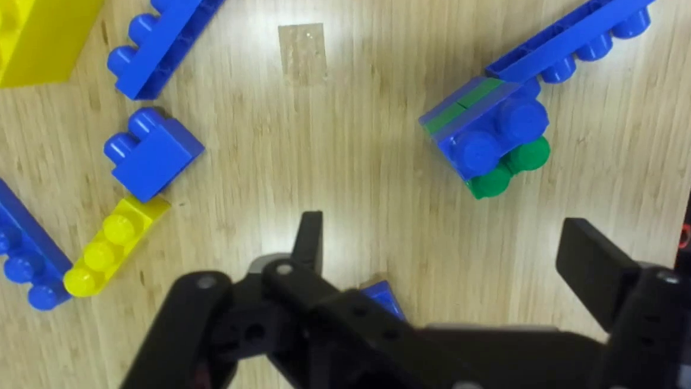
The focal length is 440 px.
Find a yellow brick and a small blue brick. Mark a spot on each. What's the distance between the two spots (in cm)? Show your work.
Yellow brick: pixel (126, 226), depth: about 35.3 cm
Small blue brick: pixel (153, 151), depth: about 35.9 cm
Gap across the image: about 6.3 cm
Depth gap = 35.9 - 35.3 = 0.6 cm
Straight-line distance = sqrt(gap across the image^2 + depth gap^2) = sqrt(6.3^2 + 0.6^2) = 6.3 cm
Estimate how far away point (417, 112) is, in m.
0.380
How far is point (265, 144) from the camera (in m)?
0.389
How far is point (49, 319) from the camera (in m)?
0.444
